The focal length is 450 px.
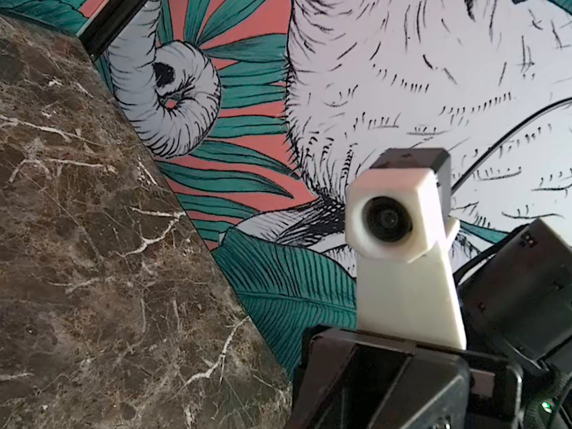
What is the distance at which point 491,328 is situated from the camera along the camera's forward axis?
0.249m

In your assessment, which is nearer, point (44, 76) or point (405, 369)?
point (405, 369)

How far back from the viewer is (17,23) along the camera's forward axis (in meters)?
0.601

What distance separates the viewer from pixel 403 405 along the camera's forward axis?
162mm

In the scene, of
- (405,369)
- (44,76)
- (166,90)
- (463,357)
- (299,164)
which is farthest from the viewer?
(166,90)

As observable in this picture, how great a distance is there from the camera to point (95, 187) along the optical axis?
1.796ft

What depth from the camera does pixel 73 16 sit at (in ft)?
2.391

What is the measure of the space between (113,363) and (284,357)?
380 mm

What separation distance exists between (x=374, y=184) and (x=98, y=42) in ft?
2.364

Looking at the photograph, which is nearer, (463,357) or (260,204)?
(463,357)

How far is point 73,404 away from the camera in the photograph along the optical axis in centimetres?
36.1

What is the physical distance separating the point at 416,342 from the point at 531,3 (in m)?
0.540

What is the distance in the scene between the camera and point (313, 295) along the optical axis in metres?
0.721

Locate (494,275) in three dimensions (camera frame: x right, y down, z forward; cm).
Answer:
(11.7, 3.3, 25.6)

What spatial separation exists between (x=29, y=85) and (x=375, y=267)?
51.7 centimetres

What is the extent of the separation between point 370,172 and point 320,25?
0.539 m

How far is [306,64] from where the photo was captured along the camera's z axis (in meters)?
0.689

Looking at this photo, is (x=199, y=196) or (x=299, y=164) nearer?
(x=299, y=164)

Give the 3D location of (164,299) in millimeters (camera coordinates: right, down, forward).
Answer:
(-146, 96, 533)

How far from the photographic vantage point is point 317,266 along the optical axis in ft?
2.343

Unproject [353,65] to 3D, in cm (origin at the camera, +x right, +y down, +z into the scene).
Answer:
(9.4, -19.2, 66.9)

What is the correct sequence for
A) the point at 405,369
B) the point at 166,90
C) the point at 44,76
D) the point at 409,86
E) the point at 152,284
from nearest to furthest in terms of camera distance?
the point at 405,369 < the point at 152,284 < the point at 44,76 < the point at 409,86 < the point at 166,90

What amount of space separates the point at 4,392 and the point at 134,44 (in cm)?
58.9
